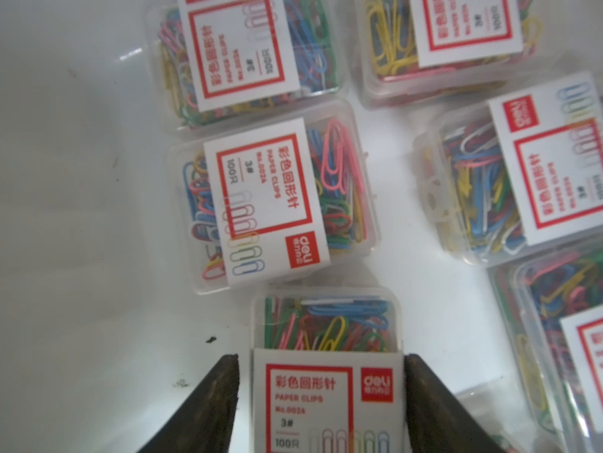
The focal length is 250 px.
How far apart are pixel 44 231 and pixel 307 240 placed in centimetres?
12.8

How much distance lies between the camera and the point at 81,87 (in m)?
0.125

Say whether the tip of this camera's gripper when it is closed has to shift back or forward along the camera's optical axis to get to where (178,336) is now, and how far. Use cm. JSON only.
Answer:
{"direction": "forward", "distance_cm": 2.4}

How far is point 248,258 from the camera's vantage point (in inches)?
3.37

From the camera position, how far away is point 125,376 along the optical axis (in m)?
0.121

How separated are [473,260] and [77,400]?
0.181 m

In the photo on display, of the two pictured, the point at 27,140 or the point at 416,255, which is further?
the point at 27,140

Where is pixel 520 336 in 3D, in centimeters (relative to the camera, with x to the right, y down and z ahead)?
(8.3, 3.9, 9.0)

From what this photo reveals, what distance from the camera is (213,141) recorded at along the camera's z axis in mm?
89

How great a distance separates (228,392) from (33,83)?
0.158 metres

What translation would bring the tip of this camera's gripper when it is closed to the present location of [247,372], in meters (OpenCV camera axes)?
(-0.030, 0.009, 0.017)

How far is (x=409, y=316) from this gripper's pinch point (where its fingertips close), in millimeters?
43

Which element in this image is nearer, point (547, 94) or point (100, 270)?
point (547, 94)

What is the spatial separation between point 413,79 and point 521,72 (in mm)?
38

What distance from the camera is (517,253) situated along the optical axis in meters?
0.084

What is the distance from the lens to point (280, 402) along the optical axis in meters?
0.082

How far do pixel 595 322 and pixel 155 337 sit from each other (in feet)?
0.552

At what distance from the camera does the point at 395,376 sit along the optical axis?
0.079 m

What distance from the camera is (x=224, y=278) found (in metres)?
0.089

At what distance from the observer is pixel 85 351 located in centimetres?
12.3

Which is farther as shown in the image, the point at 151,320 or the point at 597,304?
the point at 151,320

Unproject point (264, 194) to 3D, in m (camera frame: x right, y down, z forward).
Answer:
(-0.012, -0.010, 0.085)

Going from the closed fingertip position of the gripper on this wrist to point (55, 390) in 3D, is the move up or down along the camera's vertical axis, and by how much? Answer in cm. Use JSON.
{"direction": "down", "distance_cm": 2.0}

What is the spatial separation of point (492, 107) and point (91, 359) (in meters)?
0.190

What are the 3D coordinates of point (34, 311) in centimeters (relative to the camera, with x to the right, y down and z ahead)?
(-12.3, 3.7, 12.6)
